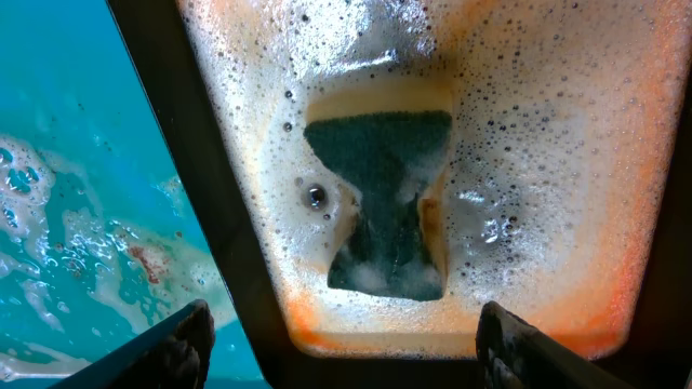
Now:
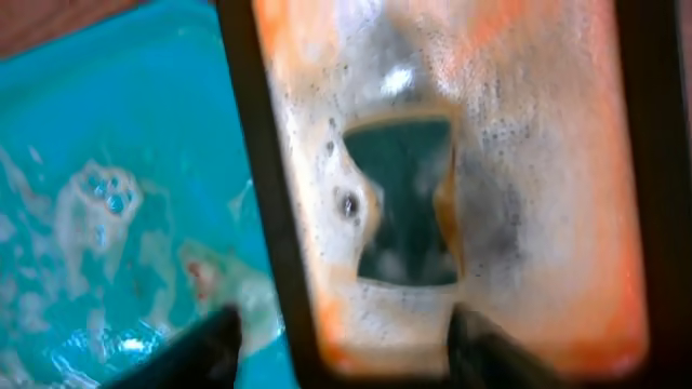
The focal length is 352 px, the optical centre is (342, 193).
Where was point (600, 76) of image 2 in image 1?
[660, 53]
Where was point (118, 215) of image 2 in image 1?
[25, 195]
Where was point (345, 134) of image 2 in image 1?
[308, 116]
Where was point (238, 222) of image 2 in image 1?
[181, 206]
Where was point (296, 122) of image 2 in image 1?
[240, 94]
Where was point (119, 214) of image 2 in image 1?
[26, 193]
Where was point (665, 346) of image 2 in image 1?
[639, 343]
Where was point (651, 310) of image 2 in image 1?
[635, 313]
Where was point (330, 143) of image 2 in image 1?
[287, 123]
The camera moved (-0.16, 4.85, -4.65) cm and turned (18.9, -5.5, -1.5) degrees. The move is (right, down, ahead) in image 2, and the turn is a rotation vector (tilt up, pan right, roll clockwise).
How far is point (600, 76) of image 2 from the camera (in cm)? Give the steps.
Match in image 1: (660, 53)
Lens distortion: small
With the camera's turn undone = (660, 53) rotated by (-18.9, 5.5, 1.5) degrees = (703, 178)
Shift in x = 703 - 600 = 103 px
Pixels from centre = 703 - 342 = 361 px
Depth = (focal length * move right - pixels from centre * move ahead) / shift = (352 * (-0.16) - 361 * (-4.65)) / 103 = (-56.32 - (-1678.65)) / 103 = 1622.33 / 103 = 15.8 cm
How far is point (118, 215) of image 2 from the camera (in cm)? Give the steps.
Match in image 1: (25, 195)
Lens distortion: small
With the camera's turn undone = (25, 195) rotated by (-18.9, 5.5, 1.5) degrees = (66, 303)
Shift in y = 303 - 215 = 88 px
Pixels from centre = 303 - 193 = 110 px
Depth = (focal length * move down - pixels from centre * move ahead) / shift = (352 * 4.85 - 110 * (-4.65)) / 88 = (1707.2 - (-511.5)) / 88 = 2218.7 / 88 = 25.2 cm
